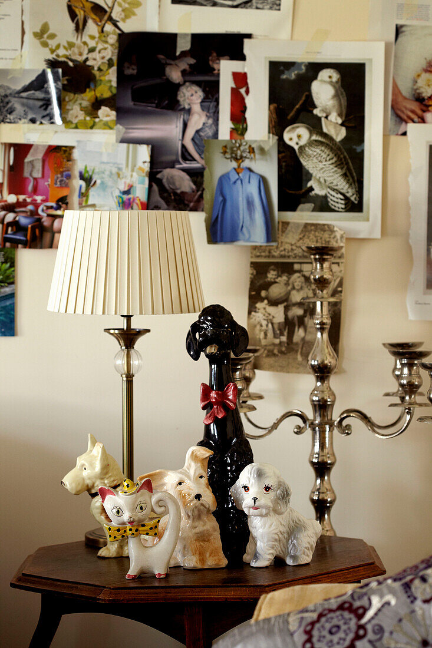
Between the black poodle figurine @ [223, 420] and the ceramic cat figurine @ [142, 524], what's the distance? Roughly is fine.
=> I'd say 0.2m.
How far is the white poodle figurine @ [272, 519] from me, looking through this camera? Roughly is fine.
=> It's about 1.4m away.
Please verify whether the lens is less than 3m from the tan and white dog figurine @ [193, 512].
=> Yes.
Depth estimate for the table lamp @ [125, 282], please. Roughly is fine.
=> 1.5m from the camera.
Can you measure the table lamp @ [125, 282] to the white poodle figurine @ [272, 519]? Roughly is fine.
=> Roughly 0.4m.
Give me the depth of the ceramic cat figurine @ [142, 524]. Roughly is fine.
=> 1.4m from the camera.
